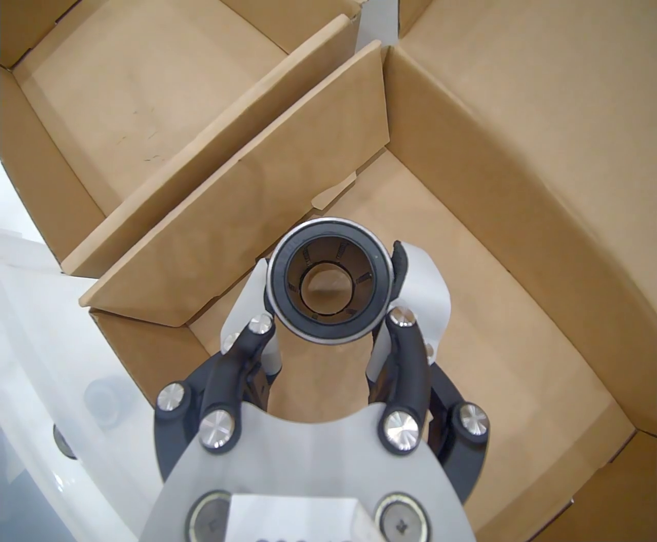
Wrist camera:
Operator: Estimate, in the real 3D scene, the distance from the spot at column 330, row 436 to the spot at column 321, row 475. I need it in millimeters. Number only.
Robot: 8
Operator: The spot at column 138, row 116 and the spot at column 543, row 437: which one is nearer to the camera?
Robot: spot at column 543, row 437
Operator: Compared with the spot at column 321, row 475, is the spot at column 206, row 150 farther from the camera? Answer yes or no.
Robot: yes
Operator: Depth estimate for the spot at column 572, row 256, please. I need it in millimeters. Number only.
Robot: 113
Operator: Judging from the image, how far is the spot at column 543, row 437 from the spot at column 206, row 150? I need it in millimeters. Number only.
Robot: 283
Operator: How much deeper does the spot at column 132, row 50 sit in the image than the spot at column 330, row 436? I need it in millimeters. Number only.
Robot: 149
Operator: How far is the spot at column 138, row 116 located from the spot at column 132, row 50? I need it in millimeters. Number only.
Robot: 72
